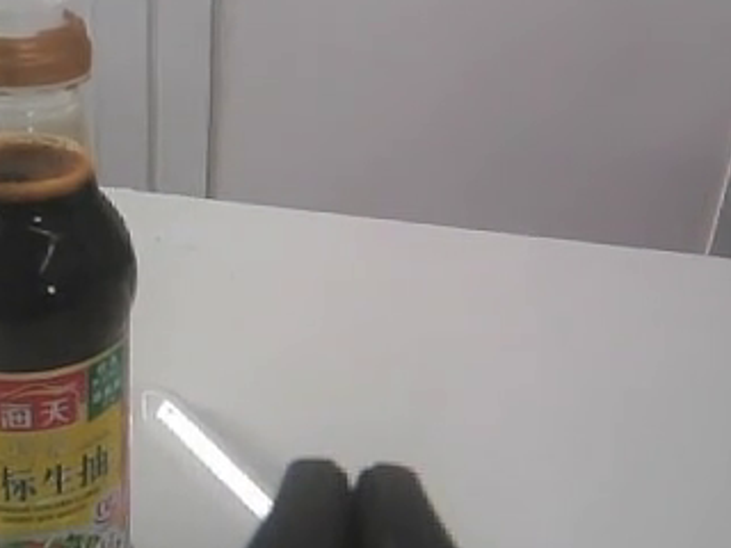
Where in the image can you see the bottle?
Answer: x=30, y=432
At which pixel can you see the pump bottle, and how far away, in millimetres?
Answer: No pump bottle in view.
